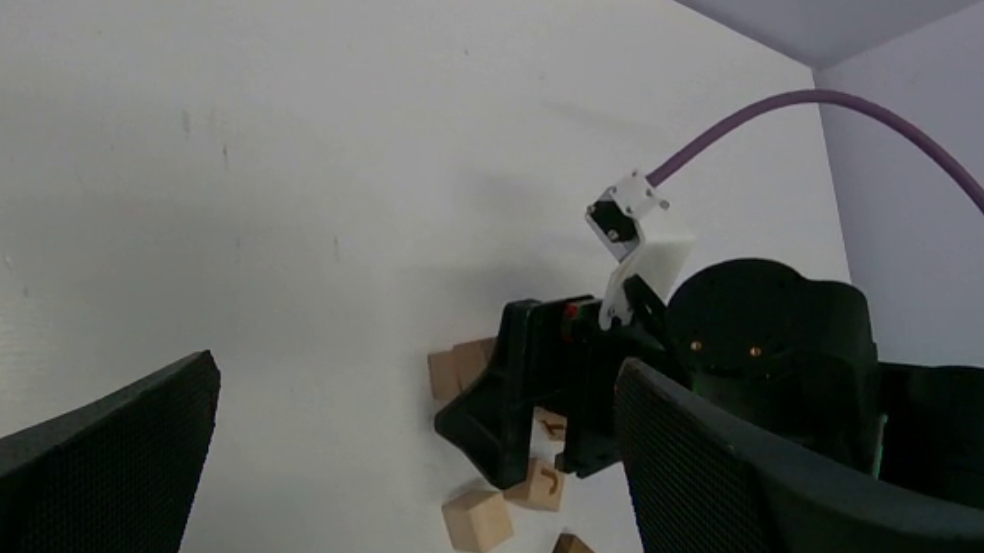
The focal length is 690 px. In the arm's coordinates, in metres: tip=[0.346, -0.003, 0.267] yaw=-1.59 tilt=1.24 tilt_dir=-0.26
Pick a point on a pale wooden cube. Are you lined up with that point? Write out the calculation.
Pale wooden cube: at (479, 522)
Where the gripper would land if lowered vertically: (141, 431)
Error right in the picture ≈ 0.201 m
Error up in the picture ≈ -0.045 m
Picture right, in the arm's axes = (cos(yaw), sin(yaw)) = (cos(-1.59), sin(-1.59)) = (-0.019, -1.000)
Picture up, in the arm's axes = (-sin(yaw), cos(yaw)) = (1.000, -0.019)
Move = error right × picture right + error up × picture up = 0.201 × (-0.019, -1.000) + (-0.045) × (1.000, -0.019) = (-0.049, -0.200) m
Goal = tip + move = (0.346, -0.003) + (-0.049, -0.200) = (0.297, -0.203) m
Length of the move = √((-0.049)² + (-0.200)²) = 0.206 m
Lined up (within 0.02 m)? 0.206 ≥ 0.02, so no
